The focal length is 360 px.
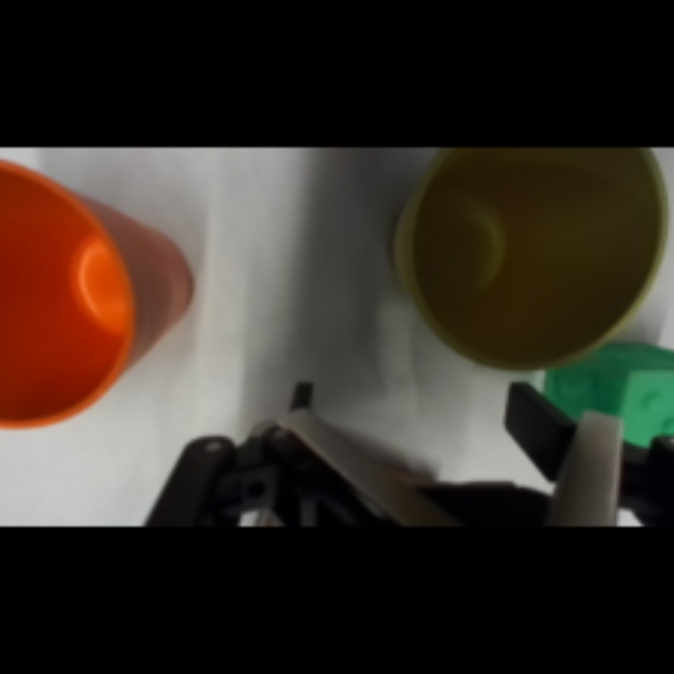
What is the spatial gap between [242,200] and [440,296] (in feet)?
0.363

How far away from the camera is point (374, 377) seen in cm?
19.9

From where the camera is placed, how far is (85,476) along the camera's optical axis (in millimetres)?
202

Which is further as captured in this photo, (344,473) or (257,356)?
(257,356)

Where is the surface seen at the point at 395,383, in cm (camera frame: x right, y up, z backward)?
(3.2, -2.3, -20.0)

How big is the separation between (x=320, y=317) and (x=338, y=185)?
0.217 ft

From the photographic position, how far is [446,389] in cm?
20.2

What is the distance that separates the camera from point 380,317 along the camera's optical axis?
193 millimetres

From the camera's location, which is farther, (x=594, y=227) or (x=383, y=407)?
(x=383, y=407)

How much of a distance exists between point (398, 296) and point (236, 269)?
8.5cm

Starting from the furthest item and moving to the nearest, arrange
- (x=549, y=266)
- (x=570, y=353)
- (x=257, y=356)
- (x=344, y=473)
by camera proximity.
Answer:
(x=257, y=356) → (x=549, y=266) → (x=570, y=353) → (x=344, y=473)

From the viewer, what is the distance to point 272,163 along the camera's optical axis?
0.175m

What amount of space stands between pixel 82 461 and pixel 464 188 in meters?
0.247

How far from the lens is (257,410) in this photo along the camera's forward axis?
199mm

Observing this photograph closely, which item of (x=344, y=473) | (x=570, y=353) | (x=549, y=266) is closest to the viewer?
(x=344, y=473)

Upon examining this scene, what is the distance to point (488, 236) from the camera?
186mm

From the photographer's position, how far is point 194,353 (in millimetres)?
191

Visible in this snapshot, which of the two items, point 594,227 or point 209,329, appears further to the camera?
point 209,329

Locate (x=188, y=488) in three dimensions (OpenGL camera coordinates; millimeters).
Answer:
(-35, -34, -84)

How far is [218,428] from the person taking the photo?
0.656 feet

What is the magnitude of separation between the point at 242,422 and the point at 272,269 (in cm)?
8.5

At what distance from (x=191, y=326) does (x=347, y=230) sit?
0.094 m

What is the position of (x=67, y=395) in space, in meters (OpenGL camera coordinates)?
(-0.097, -0.019, -0.130)
